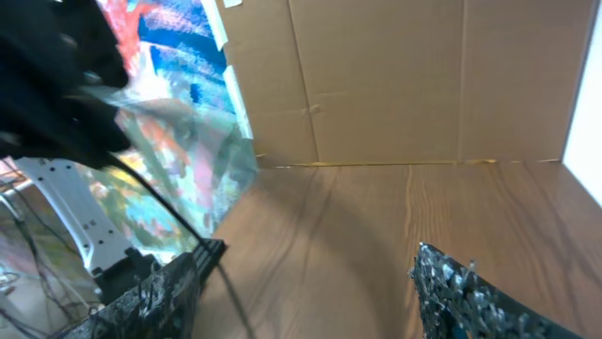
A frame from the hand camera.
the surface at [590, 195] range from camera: 61.2 centimeters
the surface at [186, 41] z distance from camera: 87.5 centimeters
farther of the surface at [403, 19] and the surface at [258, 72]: the surface at [258, 72]
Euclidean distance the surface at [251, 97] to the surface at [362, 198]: 43.5 centimeters
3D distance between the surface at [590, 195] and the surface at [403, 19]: 53.1 centimeters
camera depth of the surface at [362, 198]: 75.9 centimeters
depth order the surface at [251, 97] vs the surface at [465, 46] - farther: the surface at [251, 97]
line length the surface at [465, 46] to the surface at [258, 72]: 51.6 centimeters
